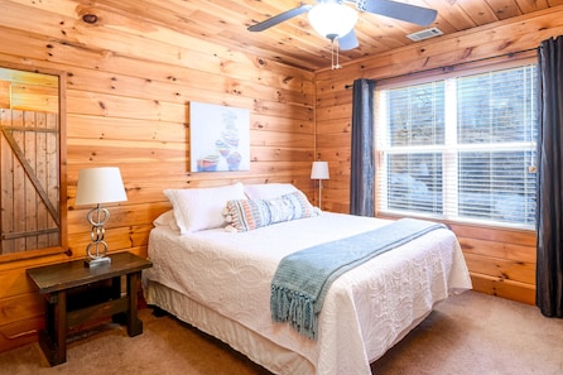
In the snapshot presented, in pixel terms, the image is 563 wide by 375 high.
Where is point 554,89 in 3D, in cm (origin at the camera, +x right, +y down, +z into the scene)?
(216, -78, 245)

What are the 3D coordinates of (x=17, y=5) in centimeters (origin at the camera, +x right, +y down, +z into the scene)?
(-177, -124, 249)

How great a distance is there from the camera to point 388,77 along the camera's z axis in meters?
3.64

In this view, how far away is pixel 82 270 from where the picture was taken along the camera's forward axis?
8.29 feet

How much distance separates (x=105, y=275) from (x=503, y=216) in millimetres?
3221

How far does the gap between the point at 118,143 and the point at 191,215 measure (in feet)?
2.80

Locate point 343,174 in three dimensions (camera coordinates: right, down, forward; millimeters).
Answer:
(792, -164, 4208)

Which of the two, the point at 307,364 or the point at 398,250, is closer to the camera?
the point at 307,364

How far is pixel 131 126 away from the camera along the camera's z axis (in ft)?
10.0

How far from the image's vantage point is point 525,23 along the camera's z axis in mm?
2656

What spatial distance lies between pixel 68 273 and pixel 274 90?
8.77 ft

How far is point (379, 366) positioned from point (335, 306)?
2.65 feet

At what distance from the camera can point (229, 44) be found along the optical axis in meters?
3.54

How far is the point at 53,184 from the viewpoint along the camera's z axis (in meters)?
2.70

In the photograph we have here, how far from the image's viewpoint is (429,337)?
240cm

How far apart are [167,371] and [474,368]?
72.5 inches

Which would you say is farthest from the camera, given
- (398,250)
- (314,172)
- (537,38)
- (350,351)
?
(314,172)

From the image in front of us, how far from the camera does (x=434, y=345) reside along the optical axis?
7.56 feet

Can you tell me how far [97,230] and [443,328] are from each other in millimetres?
2609

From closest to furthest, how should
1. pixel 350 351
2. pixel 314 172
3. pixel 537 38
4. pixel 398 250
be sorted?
pixel 350 351 → pixel 398 250 → pixel 537 38 → pixel 314 172

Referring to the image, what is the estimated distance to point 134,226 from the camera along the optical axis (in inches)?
122

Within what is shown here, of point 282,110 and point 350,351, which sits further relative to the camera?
point 282,110

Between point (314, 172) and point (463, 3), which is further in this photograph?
point (314, 172)
